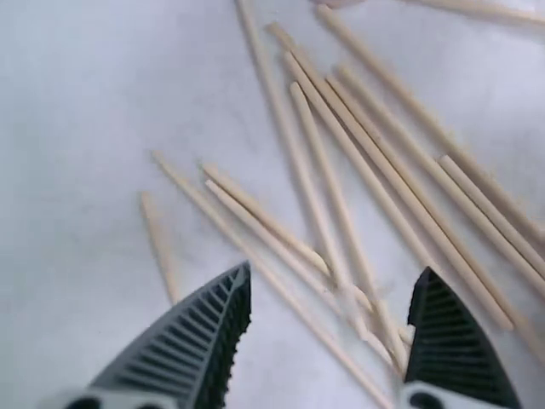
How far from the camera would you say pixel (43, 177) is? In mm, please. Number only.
200
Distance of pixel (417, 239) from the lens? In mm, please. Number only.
186
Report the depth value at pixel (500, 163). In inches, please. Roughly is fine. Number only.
7
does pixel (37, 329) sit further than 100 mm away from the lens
Yes
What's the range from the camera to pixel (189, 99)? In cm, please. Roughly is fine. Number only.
19
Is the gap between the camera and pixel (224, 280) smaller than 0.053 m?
No
